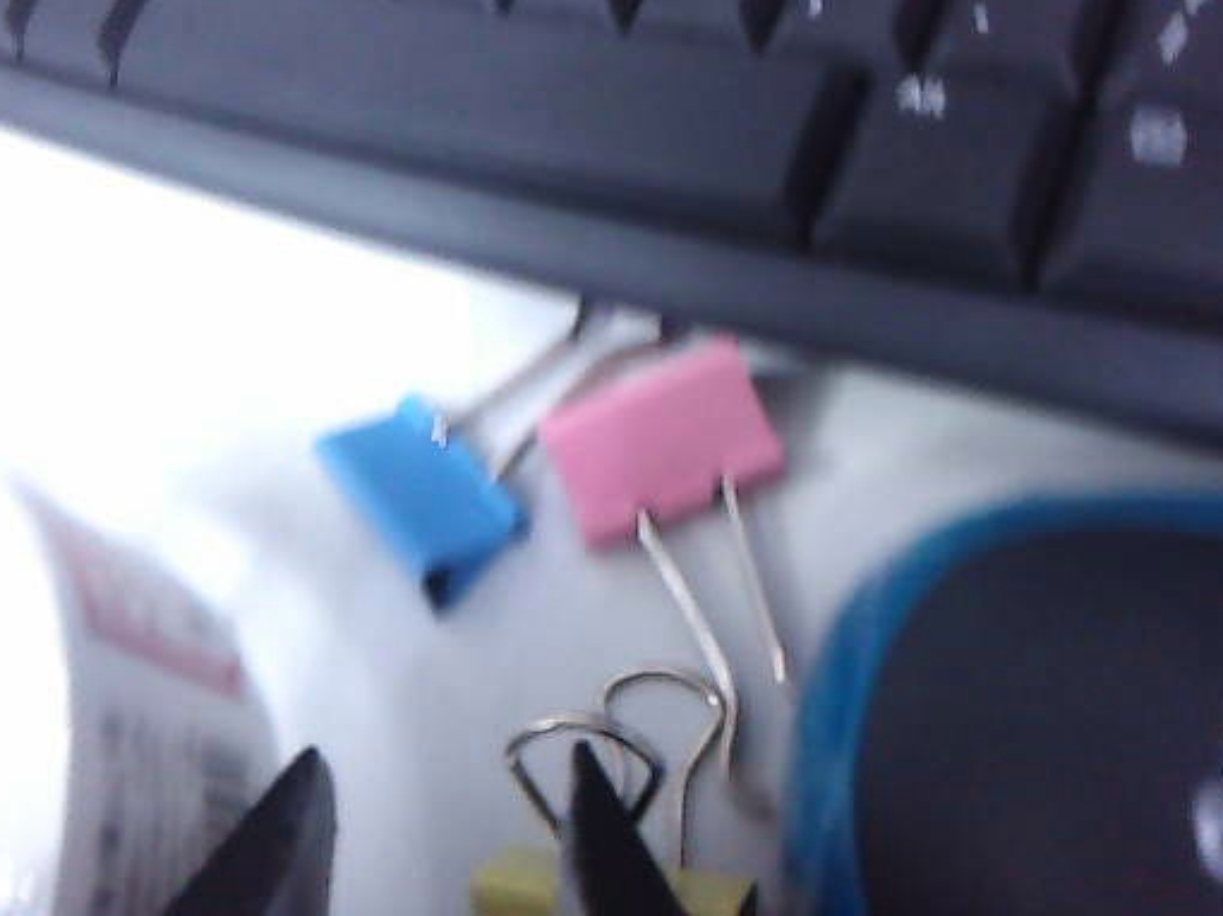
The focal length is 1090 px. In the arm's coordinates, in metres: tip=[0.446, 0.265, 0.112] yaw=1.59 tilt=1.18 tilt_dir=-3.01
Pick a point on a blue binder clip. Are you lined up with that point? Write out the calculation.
Blue binder clip: at (420, 495)
Spot straight below the gripper: (543, 825)
Error right in the image ≈ -0.014 m
Error up in the image ≈ 0.035 m
Image right, in the arm's axes = (cos(yaw), sin(yaw)) = (cos(1.59), sin(1.59)) = (-0.019, 1.000)
Image up, in the arm's axes = (-sin(yaw), cos(yaw)) = (-1.000, -0.019)
Move = error right × image right + error up × image up = -0.014 × (-0.019, 1.000) + 0.035 × (-1.000, -0.019) = (-0.035, -0.015) m
Goal = tip + move = (0.446, 0.265) + (-0.035, -0.015) = (0.411, 0.250) m
Distance to move = √((-0.035)² + (-0.015)²) = 0.038 m
Lined up (within 0.02 m)? 0.038 ≥ 0.02, so no
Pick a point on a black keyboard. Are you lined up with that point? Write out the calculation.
Black keyboard: at (739, 32)
Spot straight below the gripper: (543, 825)
Error right in the image ≈ 0.031 m
Error up in the image ≈ 0.085 m
Image right, in the arm's axes = (cos(yaw), sin(yaw)) = (cos(1.59), sin(1.59)) = (-0.019, 1.000)
Image up, in the arm's axes = (-sin(yaw), cos(yaw)) = (-1.000, -0.019)
Move = error right × image right + error up × image up = 0.031 × (-0.019, 1.000) + 0.085 × (-1.000, -0.019) = (-0.086, 0.029) m
Goal = tip + move = (0.446, 0.265) + (-0.086, 0.029) = (0.360, 0.294) m
Distance to move = √((-0.086)² + 0.029²) = 0.091 m
Lined up (within 0.02 m)? 0.091 ≥ 0.02, so no
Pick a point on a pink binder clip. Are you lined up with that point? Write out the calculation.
Pink binder clip: at (663, 442)
Spot straight below the gripper: (543, 825)
Error right in the image ≈ 0.016 m
Error up in the image ≈ 0.039 m
Image right, in the arm's axes = (cos(yaw), sin(yaw)) = (cos(1.59), sin(1.59)) = (-0.019, 1.000)
Image up, in the arm's axes = (-sin(yaw), cos(yaw)) = (-1.000, -0.019)
Move = error right × image right + error up × image up = 0.016 × (-0.019, 1.000) + 0.039 × (-1.000, -0.019) = (-0.039, 0.015) m
Goal = tip + move = (0.446, 0.265) + (-0.039, 0.015) = (0.407, 0.280) m
Distance to move = √((-0.039)² + 0.015²) = 0.042 m
Lined up (within 0.02 m)? 0.042 ≥ 0.02, so no
